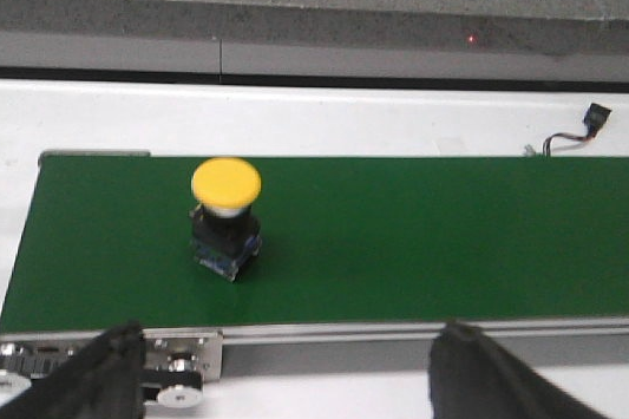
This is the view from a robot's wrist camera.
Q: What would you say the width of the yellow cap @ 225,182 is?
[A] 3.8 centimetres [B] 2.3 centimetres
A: A
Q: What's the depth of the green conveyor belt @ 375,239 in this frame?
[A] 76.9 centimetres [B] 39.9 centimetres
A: B
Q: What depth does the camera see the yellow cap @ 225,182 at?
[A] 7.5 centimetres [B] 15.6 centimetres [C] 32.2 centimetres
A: C
